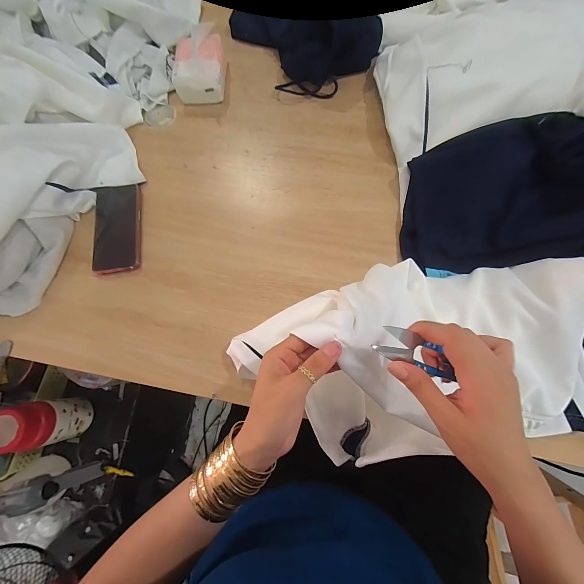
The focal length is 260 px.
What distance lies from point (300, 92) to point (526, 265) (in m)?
0.51

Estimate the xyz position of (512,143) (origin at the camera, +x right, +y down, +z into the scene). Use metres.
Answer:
(0.322, -0.218, 0.387)

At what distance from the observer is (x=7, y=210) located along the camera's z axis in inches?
15.11

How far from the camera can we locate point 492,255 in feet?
1.26

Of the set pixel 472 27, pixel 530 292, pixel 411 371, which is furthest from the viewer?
pixel 472 27

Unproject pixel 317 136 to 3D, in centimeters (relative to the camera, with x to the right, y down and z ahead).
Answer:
(5.0, -30.0, 51.0)

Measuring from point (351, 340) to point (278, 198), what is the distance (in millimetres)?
334

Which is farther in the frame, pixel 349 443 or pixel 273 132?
pixel 273 132

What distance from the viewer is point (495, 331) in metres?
0.34

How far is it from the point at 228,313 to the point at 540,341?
412 millimetres

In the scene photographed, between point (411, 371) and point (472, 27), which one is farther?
point (472, 27)

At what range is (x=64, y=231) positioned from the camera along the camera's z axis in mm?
445

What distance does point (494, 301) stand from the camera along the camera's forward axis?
1.161 feet

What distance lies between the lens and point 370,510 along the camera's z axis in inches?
12.28

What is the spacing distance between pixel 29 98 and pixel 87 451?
30.73 inches

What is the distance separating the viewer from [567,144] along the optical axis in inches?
12.73

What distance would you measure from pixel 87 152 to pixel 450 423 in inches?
25.85

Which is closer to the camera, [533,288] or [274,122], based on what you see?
[533,288]

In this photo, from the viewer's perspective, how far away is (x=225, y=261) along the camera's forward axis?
44.3 cm

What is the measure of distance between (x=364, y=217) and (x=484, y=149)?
7.52 inches

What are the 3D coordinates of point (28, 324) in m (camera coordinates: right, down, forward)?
(-0.431, 0.053, 0.433)

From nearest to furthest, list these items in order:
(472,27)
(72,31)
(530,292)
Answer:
(530,292)
(472,27)
(72,31)

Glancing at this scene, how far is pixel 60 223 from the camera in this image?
43.6 centimetres
